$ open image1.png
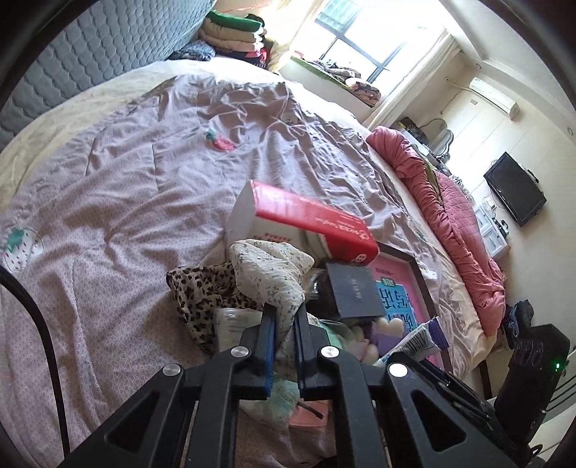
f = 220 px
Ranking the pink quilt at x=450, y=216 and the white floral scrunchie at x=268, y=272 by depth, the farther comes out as the pink quilt.
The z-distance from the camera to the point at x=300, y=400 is 7 in.
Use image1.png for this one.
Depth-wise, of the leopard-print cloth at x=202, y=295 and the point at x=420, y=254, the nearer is the leopard-print cloth at x=202, y=295.
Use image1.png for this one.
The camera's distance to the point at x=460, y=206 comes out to 36 in.
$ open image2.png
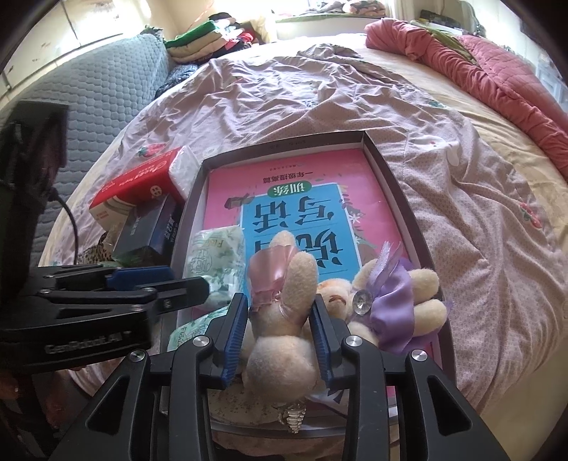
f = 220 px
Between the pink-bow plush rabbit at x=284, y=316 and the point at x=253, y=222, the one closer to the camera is the pink-bow plush rabbit at x=284, y=316.
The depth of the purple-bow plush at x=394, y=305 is 4 in.
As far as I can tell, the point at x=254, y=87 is 19 in from the camera.
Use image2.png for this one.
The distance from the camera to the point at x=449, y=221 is 7 in.
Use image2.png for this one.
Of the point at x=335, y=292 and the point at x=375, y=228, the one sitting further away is the point at x=375, y=228.
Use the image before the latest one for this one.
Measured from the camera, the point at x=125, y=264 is 7 in away.
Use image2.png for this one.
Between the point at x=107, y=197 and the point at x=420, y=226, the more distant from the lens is the point at x=107, y=197.
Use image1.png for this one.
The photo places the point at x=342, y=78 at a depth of 89 in.
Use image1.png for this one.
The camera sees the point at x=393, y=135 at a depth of 40 in.
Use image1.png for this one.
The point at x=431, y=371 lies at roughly 6 in from the camera.
